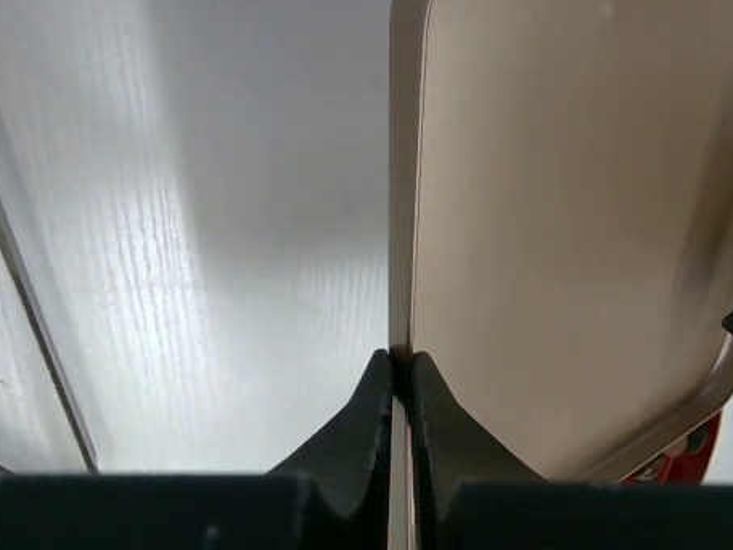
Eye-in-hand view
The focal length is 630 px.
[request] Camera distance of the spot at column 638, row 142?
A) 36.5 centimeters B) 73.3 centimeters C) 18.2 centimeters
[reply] C)
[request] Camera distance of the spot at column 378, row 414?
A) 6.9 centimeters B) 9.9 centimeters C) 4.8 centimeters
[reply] B)
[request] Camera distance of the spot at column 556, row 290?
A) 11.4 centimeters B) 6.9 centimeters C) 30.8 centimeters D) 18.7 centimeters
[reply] D)
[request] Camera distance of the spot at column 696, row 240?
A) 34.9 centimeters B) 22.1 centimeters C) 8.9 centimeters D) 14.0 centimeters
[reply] B)
